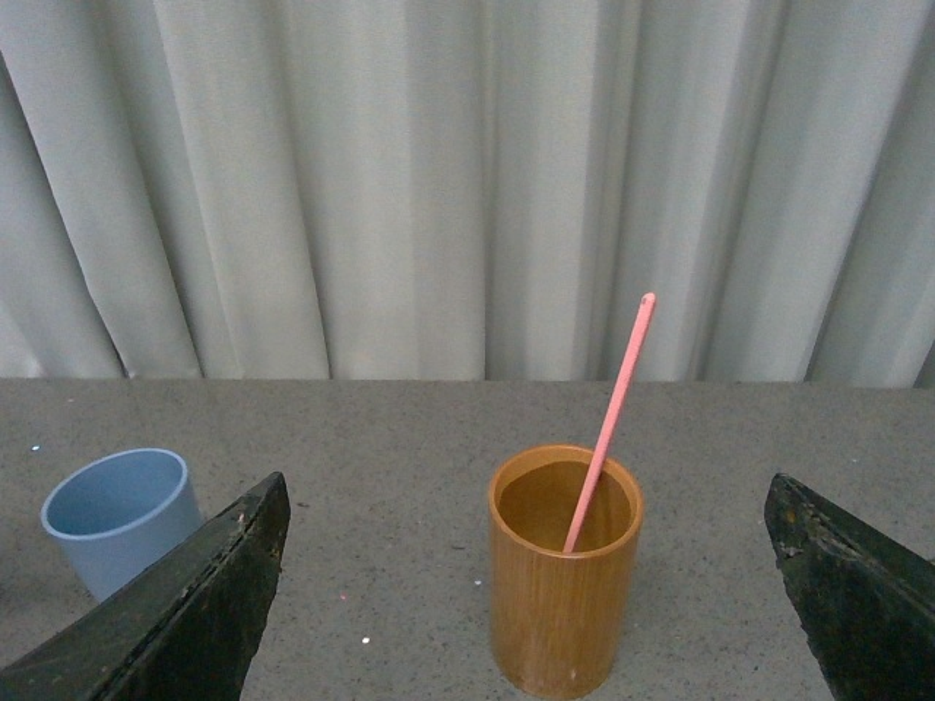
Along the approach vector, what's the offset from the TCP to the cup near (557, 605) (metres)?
0.113 metres
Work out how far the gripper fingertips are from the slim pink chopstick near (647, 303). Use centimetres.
20.1 centimetres
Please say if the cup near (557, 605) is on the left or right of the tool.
Right
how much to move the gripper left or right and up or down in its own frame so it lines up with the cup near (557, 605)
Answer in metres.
0.036 metres to the right / 0.182 metres down
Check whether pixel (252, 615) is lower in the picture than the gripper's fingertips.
Yes
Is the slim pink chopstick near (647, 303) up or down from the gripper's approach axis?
Down
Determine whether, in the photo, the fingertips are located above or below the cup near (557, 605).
Above
